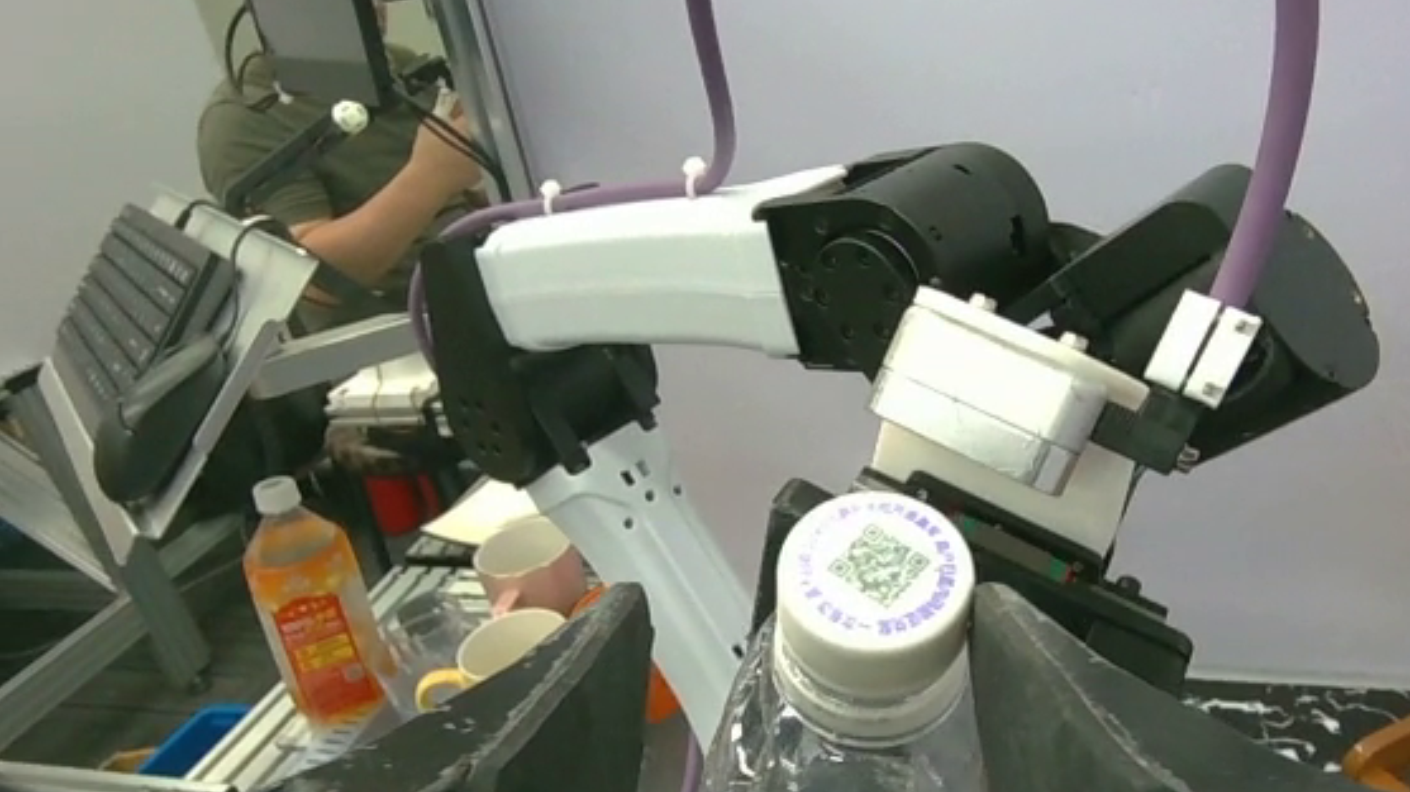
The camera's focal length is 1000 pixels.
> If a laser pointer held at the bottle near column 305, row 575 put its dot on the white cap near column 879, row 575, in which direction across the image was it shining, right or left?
Right
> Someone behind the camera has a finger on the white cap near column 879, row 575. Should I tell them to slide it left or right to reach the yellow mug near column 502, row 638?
Left
